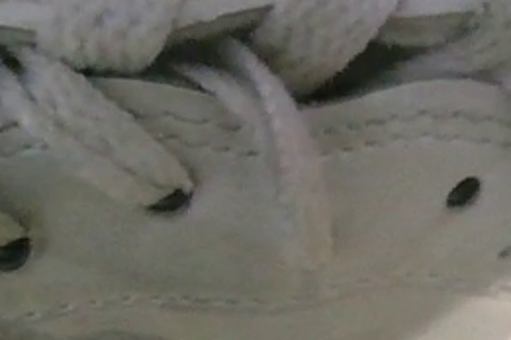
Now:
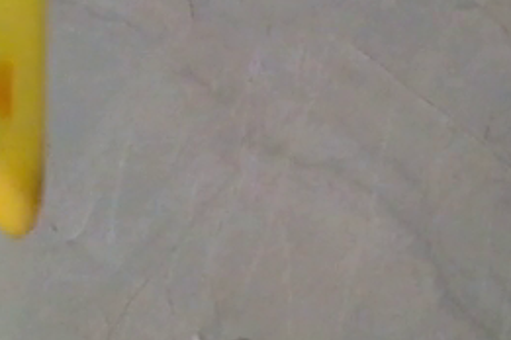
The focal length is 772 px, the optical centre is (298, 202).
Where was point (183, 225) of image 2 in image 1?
out of view
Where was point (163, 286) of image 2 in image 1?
out of view
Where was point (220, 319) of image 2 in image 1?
out of view
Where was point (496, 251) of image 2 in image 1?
out of view
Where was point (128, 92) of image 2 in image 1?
out of view
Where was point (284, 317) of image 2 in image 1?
out of view
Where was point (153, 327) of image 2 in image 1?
out of view
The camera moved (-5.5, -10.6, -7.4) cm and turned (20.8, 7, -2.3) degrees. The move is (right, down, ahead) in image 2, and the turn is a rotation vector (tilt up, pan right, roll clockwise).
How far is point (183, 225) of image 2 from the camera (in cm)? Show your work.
Match in image 1: out of view, so can't triangulate
Depth by eye: about 31.4 cm
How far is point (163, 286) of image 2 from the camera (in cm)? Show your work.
Match in image 1: out of view, so can't triangulate
Depth by eye: about 30.3 cm
